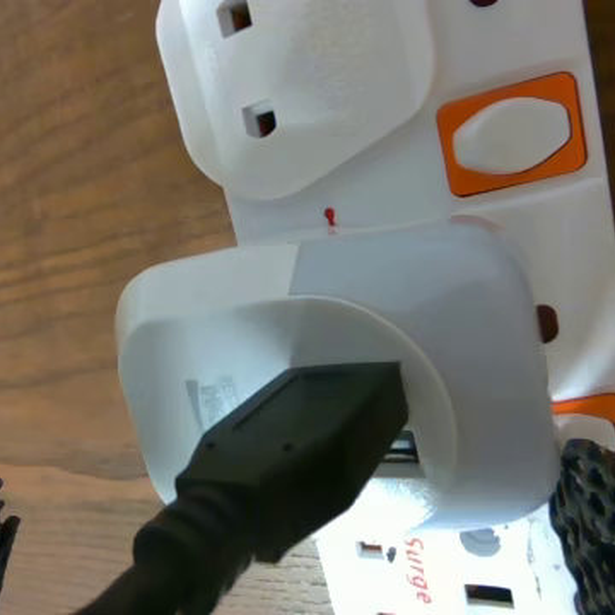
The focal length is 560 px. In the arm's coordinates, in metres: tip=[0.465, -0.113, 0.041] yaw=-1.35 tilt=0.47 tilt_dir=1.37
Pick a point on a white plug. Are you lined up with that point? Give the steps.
White plug: pixel (303, 74)
Spot straight below the gripper: (341, 400)
Error right in the picture: about 0.001 m
Error up in the picture: about 0.072 m
Picture right, in the arm's axes = (cos(yaw), sin(yaw)) = (cos(-1.35), sin(-1.35)) = (0.219, -0.976)
Picture up, in the arm's axes = (-sin(yaw), cos(yaw)) = (0.976, 0.219)
Move = error right * picture right + error up * picture up = 0.001 * (0.219, -0.976) + 0.072 * (0.976, 0.219) = (0.070, 0.015) m
New position = tip + move = (0.465, -0.113) + (0.070, 0.015) = (0.535, -0.098) m
Length of the move = sqrt(0.070^2 + 0.015^2) = 0.072 m
Lined up (within 0.02 m)? 0.072 >= 0.02, so no
